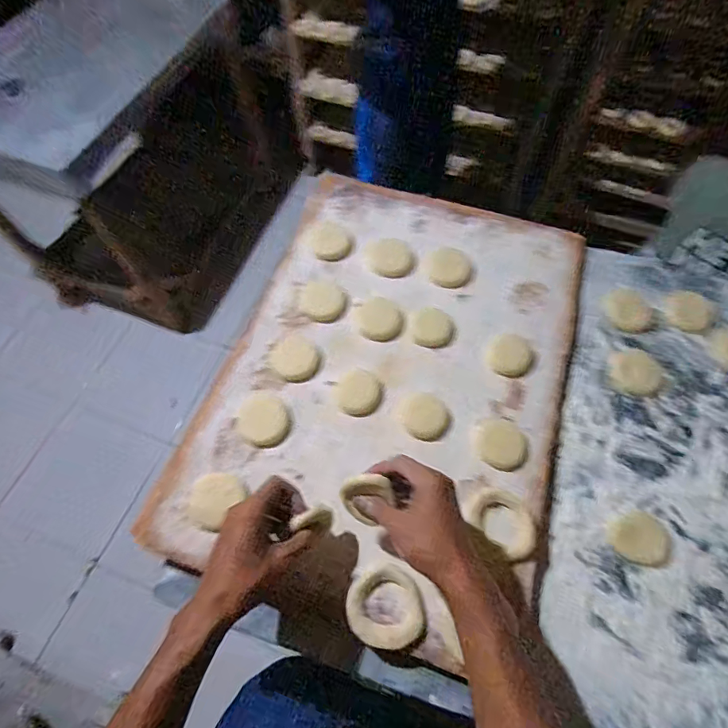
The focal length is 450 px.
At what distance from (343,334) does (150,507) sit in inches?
12.46

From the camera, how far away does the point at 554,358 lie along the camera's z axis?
23.07 inches

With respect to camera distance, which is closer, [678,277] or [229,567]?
[229,567]

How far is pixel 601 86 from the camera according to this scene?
1384mm

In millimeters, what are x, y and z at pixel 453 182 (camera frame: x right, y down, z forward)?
(329, -668, 1640)

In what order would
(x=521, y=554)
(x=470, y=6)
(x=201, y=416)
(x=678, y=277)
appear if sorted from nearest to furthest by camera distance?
1. (x=521, y=554)
2. (x=201, y=416)
3. (x=678, y=277)
4. (x=470, y=6)

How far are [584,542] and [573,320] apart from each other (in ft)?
0.956

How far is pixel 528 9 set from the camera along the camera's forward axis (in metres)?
1.303

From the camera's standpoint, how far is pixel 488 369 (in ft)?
1.899

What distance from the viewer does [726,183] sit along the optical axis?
1.105 metres

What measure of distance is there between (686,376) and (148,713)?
2.264 feet

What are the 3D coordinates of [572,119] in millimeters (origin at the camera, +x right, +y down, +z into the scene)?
(688, -806, 1471)

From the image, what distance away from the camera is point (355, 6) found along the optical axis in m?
1.173

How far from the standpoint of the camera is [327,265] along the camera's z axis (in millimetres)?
650

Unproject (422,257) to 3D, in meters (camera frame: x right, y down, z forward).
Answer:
(0.087, -0.158, 0.665)

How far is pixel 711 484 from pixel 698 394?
0.119m

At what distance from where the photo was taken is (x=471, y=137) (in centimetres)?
153.7

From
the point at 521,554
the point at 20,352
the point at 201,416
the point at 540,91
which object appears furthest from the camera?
the point at 540,91

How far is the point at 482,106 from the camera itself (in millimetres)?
1488

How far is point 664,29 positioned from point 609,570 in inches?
58.59

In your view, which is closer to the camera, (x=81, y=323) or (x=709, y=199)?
(x=81, y=323)

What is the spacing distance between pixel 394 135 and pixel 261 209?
0.954 meters

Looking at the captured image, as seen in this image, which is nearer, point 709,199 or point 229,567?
point 229,567
